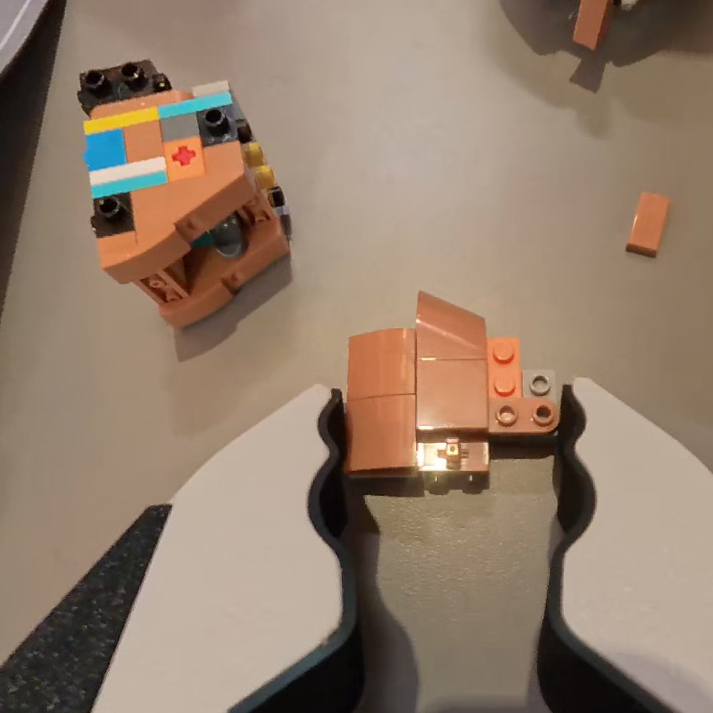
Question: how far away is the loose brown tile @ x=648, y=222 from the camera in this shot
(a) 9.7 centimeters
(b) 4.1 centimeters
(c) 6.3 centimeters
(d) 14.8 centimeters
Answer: d

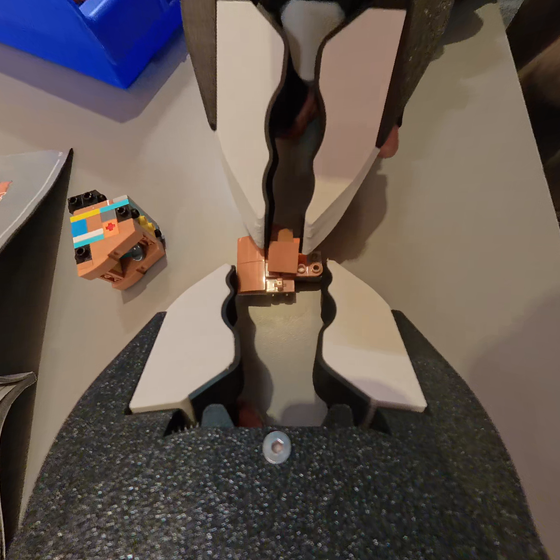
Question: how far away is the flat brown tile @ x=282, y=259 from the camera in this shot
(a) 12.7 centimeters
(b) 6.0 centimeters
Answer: a

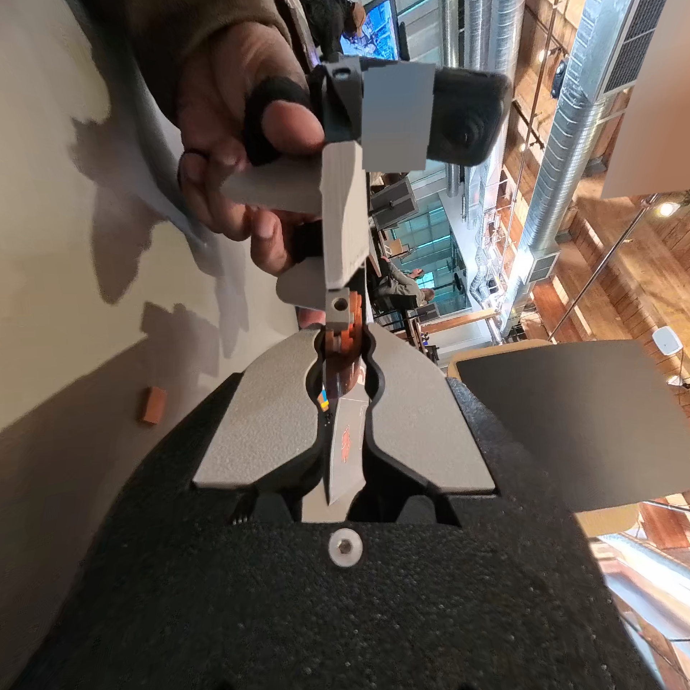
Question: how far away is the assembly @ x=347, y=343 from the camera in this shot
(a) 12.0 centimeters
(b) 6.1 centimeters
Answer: a

